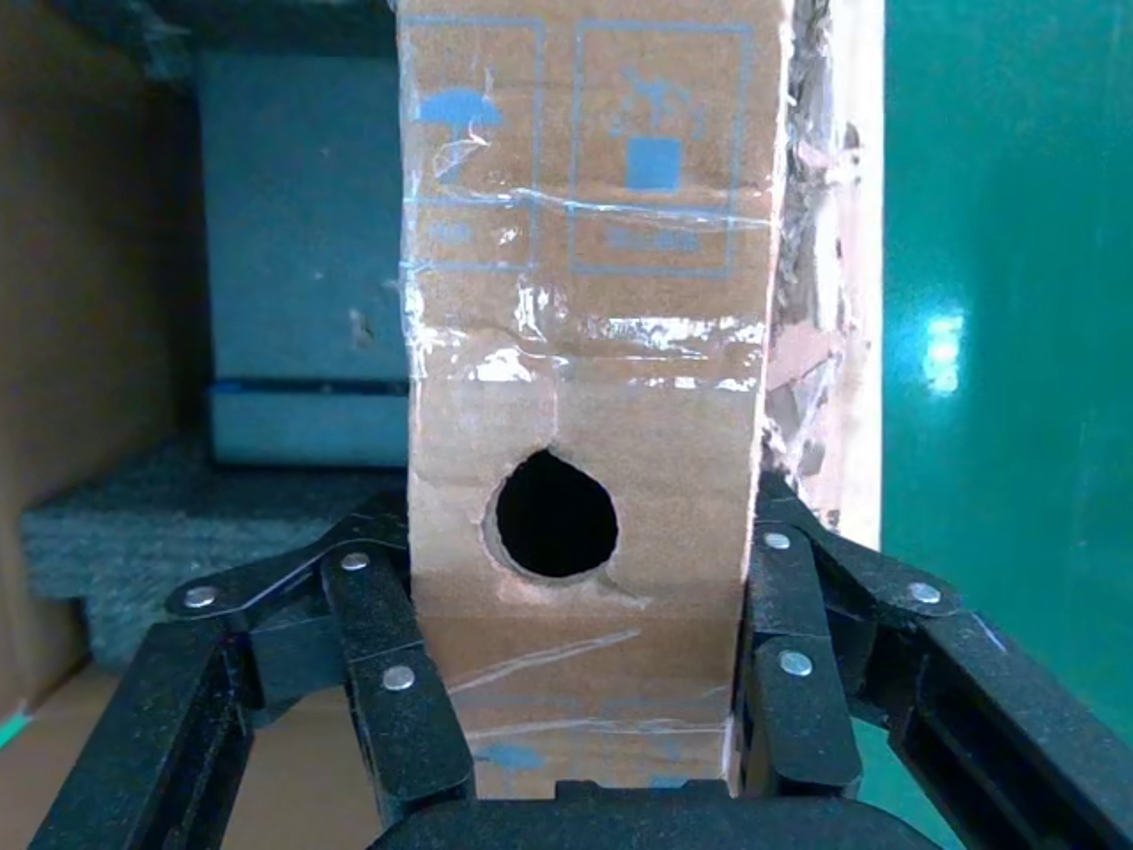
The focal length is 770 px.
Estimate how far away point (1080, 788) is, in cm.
7.6
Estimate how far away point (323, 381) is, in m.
0.414
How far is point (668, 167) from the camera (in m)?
0.099
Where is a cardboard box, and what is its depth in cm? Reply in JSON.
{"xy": [593, 107], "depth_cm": 9.7}
